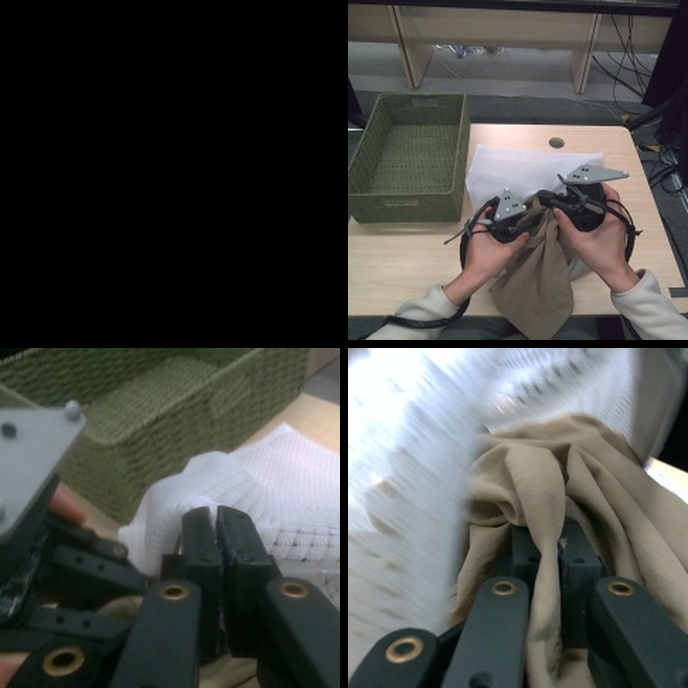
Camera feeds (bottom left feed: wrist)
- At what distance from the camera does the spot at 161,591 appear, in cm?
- 8.6 cm
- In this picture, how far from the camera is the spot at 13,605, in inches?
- 3.8 in
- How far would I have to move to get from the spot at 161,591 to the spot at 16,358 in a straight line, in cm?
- 47.2 cm
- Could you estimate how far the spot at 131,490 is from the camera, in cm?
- 35.2 cm
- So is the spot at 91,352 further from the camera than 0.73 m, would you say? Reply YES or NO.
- NO
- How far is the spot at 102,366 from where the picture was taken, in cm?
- 54.5 cm
